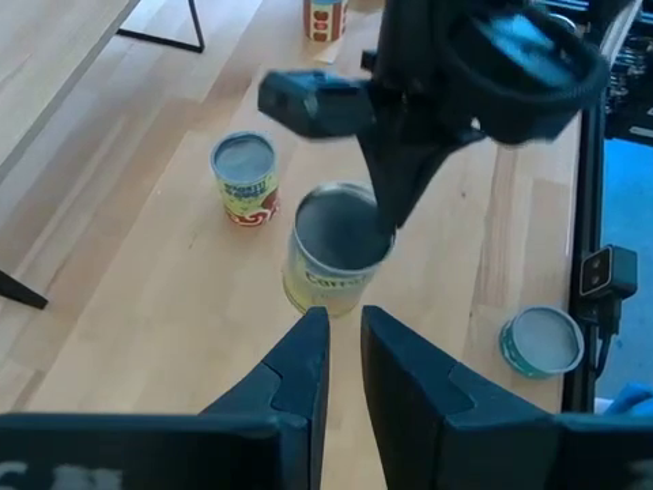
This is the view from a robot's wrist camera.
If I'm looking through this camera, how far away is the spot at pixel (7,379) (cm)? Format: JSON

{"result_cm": 40.1}

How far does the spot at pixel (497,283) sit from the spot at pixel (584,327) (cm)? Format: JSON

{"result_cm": 8.9}

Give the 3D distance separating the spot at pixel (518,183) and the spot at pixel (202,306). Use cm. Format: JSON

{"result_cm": 39.1}

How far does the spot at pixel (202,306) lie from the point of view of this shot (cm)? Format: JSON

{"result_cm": 44.5}

